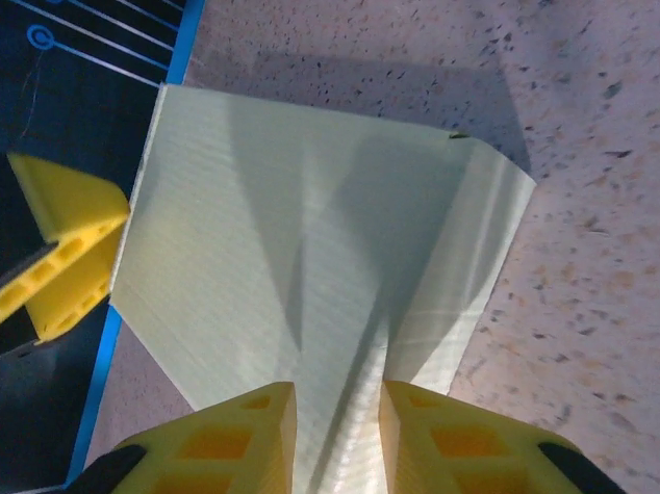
Q1. When you look at this photo, can you tell me which of the two, the point at (222, 37) or the point at (343, 92), is positioned farther away from the camera that took it?
A1. The point at (222, 37).

Q2. Can you estimate how far the point at (175, 391) is from the point at (465, 179)?
A2. About 23.3 centimeters.

Q3. Compute the norm of the vector from the point at (222, 37) to the point at (202, 53).
A3. About 3.1 centimeters.

